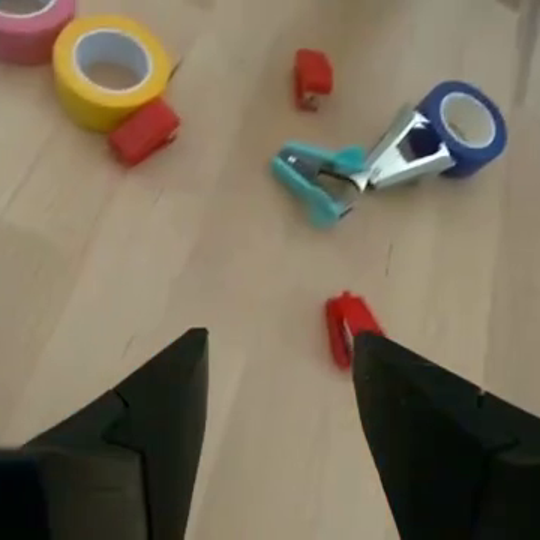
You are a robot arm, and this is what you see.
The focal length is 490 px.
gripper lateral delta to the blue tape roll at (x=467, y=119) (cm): 14 right
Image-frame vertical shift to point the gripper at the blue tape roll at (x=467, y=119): up
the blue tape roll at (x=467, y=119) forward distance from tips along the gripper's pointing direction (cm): 24
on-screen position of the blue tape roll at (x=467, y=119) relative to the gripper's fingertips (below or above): above
